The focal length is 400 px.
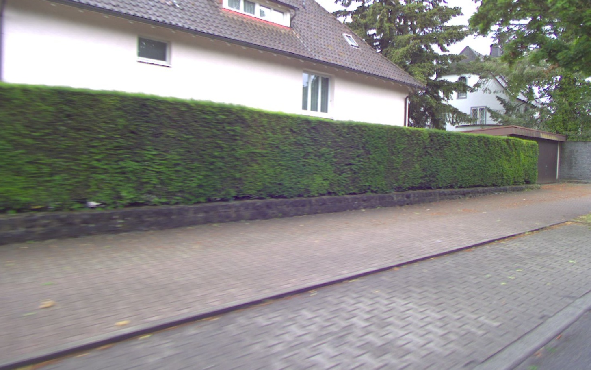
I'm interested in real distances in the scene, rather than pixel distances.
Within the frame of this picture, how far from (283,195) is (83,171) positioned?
393 centimetres

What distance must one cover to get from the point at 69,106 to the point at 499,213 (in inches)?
368

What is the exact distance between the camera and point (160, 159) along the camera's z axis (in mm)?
6977

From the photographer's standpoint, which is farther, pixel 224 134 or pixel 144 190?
pixel 224 134

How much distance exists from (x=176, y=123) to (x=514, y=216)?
7.78 meters

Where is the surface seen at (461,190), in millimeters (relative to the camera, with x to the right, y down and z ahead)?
(5377, 158, 12884)

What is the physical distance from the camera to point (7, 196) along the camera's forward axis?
5704 millimetres

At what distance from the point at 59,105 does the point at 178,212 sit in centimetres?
240

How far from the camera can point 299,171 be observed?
8.84 m

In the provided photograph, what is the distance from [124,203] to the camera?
22.1 feet

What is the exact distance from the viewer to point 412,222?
818 cm

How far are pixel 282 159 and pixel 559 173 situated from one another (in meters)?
21.8

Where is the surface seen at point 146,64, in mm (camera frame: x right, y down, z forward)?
(-4500, -3522, 12180)

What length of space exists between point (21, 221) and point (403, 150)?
8.76 m

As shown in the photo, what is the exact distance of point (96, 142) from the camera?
6.33m

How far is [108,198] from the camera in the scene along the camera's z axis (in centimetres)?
650

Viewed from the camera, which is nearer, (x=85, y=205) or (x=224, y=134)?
(x=85, y=205)

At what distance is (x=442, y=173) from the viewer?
12.3m

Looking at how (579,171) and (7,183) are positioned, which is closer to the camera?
(7,183)

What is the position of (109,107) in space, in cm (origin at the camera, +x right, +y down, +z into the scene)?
(-293, -118, 640)

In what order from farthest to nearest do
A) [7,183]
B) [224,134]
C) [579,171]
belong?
[579,171] → [224,134] → [7,183]

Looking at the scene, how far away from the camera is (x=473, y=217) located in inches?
354

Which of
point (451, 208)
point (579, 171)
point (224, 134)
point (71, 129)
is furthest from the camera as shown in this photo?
point (579, 171)
